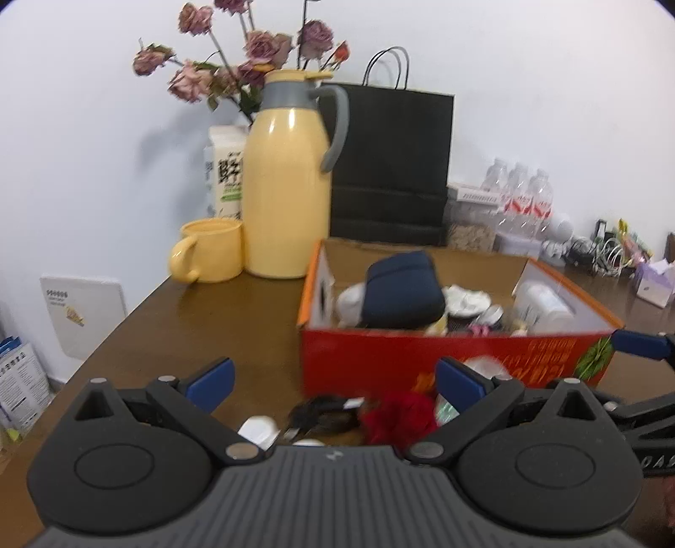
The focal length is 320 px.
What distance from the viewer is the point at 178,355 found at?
0.923 ft

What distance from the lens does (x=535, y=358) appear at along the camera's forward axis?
224 millimetres

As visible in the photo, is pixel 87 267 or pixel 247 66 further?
pixel 87 267

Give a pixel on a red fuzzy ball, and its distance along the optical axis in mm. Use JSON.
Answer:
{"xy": [399, 415], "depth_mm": 193}

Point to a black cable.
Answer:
[322, 415]

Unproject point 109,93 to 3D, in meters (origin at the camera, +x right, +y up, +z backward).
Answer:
(-0.597, 0.496, -0.553)

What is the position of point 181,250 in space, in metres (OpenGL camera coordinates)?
(-0.206, 0.042, -0.382)

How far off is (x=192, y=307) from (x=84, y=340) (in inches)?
33.76

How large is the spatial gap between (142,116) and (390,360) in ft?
2.578

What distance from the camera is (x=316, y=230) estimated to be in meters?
0.463

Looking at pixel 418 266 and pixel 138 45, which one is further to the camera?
pixel 138 45

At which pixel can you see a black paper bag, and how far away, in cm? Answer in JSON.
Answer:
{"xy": [390, 165], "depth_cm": 55.1}

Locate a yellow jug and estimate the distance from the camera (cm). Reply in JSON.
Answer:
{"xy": [287, 185], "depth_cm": 42.0}

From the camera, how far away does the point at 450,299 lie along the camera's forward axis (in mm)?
379

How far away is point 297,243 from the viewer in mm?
451

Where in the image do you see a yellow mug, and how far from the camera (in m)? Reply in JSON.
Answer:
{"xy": [209, 250], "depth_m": 0.423}

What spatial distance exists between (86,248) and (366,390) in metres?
0.924

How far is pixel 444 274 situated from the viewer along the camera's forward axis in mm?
439

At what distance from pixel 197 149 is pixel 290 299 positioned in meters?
0.476

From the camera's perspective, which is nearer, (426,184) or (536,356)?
(536,356)

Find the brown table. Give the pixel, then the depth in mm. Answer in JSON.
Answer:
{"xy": [236, 304], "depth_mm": 389}

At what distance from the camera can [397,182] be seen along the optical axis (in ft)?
1.842

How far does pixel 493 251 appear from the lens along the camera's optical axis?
24.54 inches
